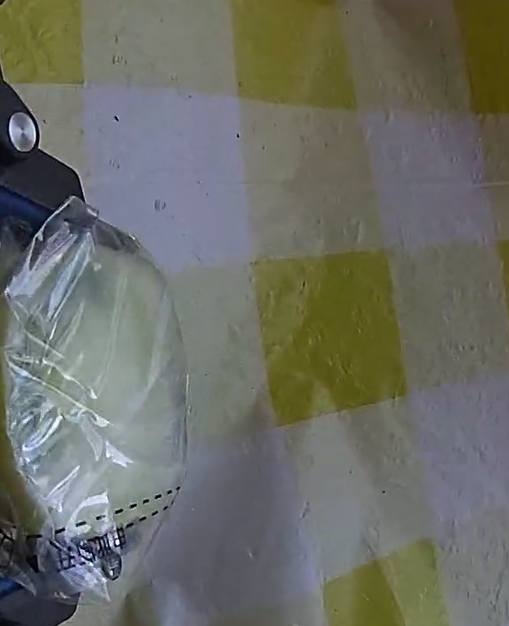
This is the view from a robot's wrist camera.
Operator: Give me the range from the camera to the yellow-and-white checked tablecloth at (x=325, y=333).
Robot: 0.194 meters
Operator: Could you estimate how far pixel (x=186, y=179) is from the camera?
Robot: 0.165 meters
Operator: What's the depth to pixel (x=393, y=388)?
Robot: 0.201 meters
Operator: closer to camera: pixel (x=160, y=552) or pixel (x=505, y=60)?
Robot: pixel (x=160, y=552)
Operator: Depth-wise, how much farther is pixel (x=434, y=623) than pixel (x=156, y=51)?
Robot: 0.028 meters
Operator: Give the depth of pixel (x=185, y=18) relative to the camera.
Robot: 0.160 meters
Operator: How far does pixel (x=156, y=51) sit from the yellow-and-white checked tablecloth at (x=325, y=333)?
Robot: 0.113 meters
